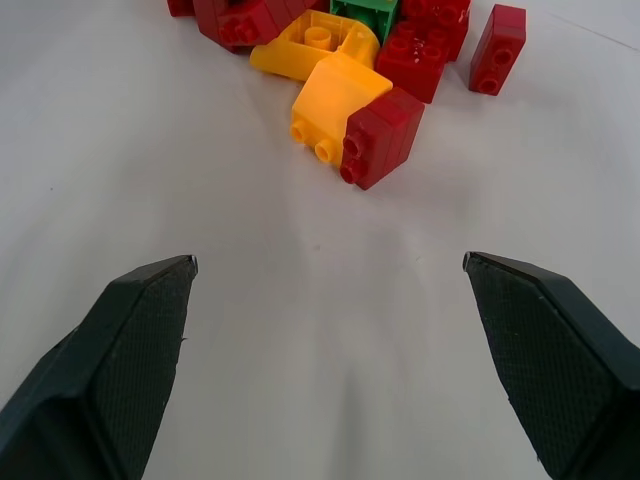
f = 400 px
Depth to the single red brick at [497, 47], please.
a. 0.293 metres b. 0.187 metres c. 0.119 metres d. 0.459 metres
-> b. 0.187 metres
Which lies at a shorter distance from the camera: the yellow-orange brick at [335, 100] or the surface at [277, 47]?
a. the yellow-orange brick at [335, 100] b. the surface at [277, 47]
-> a. the yellow-orange brick at [335, 100]
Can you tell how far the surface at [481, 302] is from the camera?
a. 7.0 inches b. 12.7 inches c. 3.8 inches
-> c. 3.8 inches
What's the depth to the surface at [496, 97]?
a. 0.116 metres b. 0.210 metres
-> b. 0.210 metres
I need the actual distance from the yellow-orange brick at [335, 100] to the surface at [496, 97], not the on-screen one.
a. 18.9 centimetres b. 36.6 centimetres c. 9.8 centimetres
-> c. 9.8 centimetres
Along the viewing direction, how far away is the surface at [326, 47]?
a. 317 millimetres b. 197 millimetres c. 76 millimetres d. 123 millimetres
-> b. 197 millimetres
